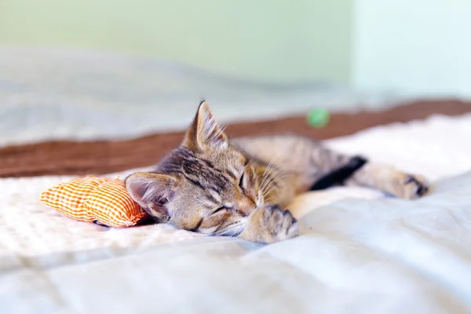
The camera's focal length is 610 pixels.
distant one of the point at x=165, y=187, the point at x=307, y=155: The point at x=307, y=155.
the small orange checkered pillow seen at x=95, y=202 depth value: 43.3 cm.
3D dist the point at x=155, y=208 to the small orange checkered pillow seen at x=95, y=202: 4.7 cm.
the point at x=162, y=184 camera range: 45.7 cm.
